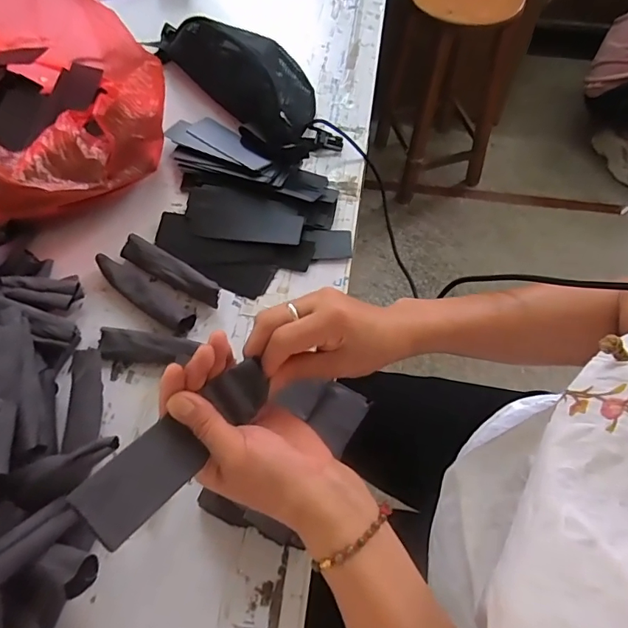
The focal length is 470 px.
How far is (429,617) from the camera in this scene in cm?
32.0

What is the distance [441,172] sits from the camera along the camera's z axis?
1.556 m

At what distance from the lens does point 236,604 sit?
47.4 cm

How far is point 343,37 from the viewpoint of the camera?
2.650 ft

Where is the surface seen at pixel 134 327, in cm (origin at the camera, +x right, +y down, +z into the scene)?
(-21.7, 1.5, 59.4)

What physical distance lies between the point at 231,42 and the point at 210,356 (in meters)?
0.563

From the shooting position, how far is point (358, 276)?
1467 mm

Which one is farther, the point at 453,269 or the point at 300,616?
the point at 453,269

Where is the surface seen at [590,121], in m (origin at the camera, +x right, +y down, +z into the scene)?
(0.952, -0.663, 1.549)

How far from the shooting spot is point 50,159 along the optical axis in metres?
0.584

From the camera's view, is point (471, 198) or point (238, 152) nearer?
point (238, 152)

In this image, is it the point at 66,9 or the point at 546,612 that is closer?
the point at 546,612

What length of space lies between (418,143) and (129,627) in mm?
1679

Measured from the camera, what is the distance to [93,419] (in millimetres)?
519

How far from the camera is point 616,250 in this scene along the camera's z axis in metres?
1.586

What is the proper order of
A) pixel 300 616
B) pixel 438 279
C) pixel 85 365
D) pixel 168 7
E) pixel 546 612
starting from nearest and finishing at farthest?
pixel 546 612 → pixel 300 616 → pixel 85 365 → pixel 168 7 → pixel 438 279

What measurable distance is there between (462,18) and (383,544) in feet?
3.854

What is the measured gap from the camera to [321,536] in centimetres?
32.2

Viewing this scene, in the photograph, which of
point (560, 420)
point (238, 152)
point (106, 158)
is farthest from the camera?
point (238, 152)

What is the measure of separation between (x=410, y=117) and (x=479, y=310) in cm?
137.3

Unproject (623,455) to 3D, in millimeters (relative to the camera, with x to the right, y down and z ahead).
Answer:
(172, 78, 258)

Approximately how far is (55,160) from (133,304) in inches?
7.71

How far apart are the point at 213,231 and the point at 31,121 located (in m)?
0.336
